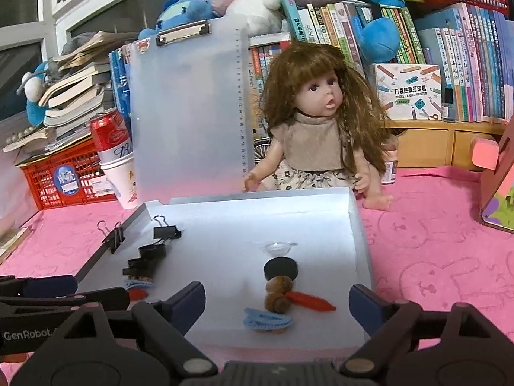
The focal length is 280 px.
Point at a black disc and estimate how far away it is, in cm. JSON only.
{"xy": [279, 267], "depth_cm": 26.5}
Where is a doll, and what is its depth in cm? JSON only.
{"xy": [325, 117], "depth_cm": 34.7}
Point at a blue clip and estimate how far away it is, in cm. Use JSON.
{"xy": [263, 320], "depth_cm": 20.5}
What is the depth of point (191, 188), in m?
0.428
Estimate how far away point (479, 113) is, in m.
0.383
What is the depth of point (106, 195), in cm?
50.9
